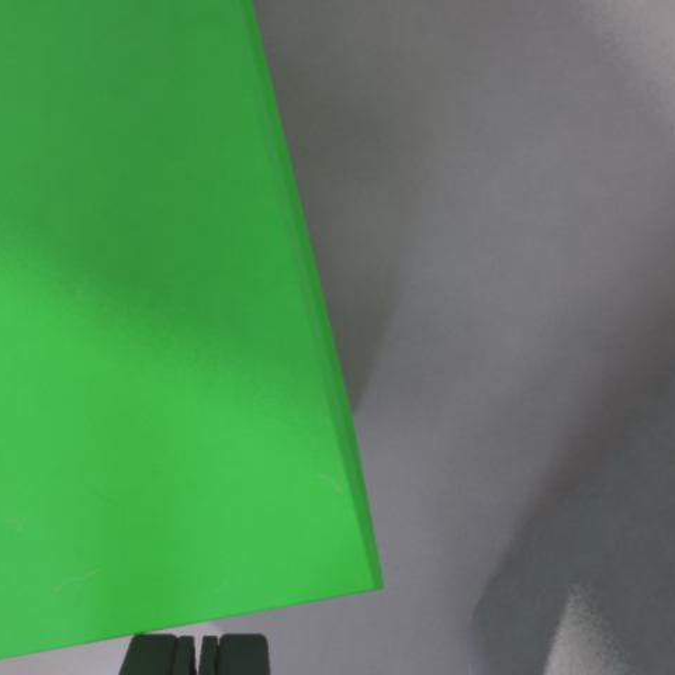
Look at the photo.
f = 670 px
Q1. In the gripper's own coordinates, how far up or down is pixel (626, 255) from its approach axis?
A1. up 2 inches

Q2. For this frame, decide whether the end effector is aligned with pixel (656, 369) to within 1 inch. Yes or no?
A2. no

Q3. How far is the block at (75, 322) from the end of the gripper fingers?
A3. approx. 2 inches

Q4. Lateral shift needed to align the end effector with pixel (626, 255)?
A4. right 2 inches

